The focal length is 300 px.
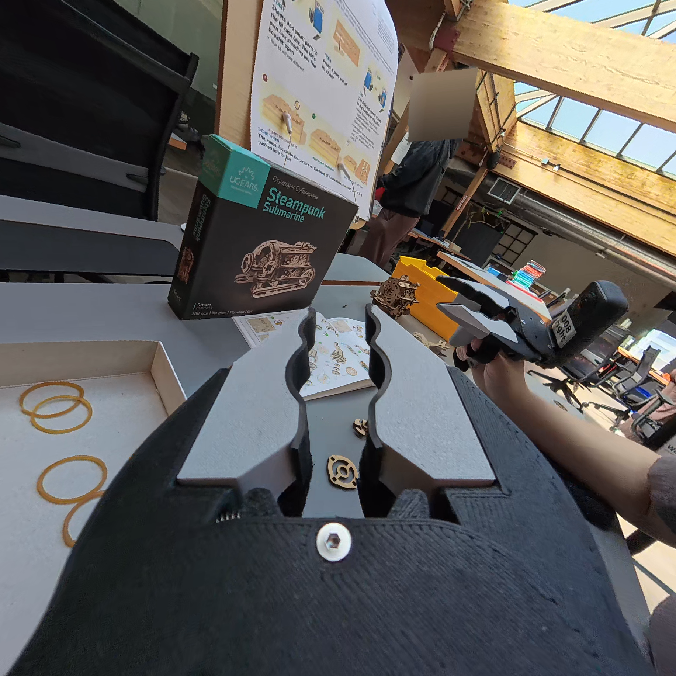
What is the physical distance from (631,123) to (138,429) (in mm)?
7593

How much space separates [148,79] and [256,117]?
855mm

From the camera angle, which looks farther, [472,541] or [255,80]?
[255,80]

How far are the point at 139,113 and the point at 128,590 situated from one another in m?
1.28

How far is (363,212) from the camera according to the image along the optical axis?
1.858ft

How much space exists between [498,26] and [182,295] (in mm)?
5410

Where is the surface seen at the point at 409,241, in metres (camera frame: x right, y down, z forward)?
(1.123, -1.532, 4.629)

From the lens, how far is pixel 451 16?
376.2 cm

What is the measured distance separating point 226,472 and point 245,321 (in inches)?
12.33

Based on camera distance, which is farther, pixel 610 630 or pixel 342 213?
pixel 342 213

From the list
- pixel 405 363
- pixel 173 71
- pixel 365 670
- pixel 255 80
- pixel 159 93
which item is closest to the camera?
pixel 365 670

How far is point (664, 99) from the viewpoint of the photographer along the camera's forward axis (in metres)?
2.95

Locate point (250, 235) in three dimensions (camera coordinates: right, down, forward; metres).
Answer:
(-0.087, -0.103, 0.298)

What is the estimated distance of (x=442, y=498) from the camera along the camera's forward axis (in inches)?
2.43

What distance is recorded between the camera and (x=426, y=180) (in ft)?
6.32

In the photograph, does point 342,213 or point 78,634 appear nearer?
point 78,634

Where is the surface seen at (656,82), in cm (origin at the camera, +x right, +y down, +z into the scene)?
(326.1, -262.2, 296.0)

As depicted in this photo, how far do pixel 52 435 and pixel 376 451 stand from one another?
8.11 inches

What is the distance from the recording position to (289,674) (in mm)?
38

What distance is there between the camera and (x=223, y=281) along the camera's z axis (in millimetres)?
313

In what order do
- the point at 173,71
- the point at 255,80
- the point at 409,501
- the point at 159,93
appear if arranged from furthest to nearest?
1. the point at 159,93
2. the point at 173,71
3. the point at 255,80
4. the point at 409,501

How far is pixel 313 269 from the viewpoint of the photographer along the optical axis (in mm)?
403

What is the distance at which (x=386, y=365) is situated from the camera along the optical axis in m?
0.10
